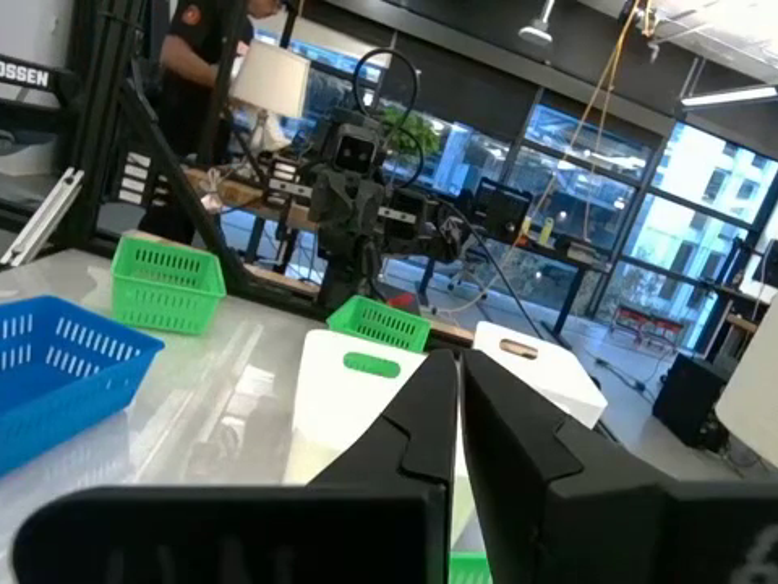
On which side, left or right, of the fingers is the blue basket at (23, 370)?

left

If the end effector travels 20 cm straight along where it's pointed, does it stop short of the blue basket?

yes

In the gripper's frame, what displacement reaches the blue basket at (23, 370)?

left 32.2 cm, down 14.6 cm, forward 26.5 cm

